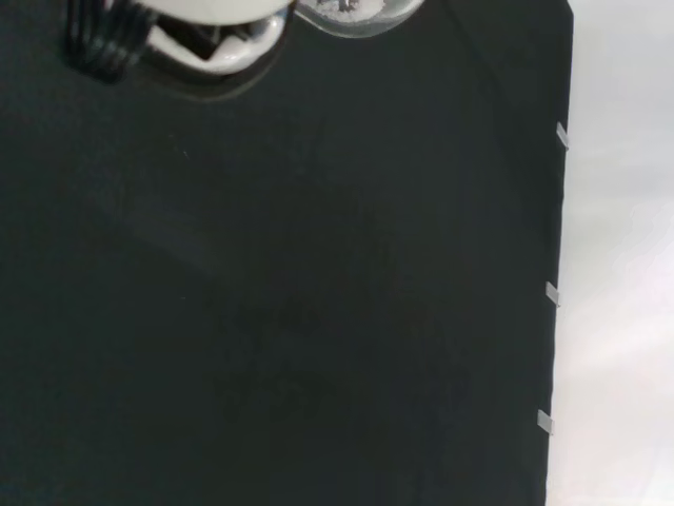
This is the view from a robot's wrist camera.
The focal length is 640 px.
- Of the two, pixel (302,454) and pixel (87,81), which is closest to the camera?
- Pixel (87,81)
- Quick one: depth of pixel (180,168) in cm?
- About 37.6 centimetres
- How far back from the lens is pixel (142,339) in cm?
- About 34.4 centimetres
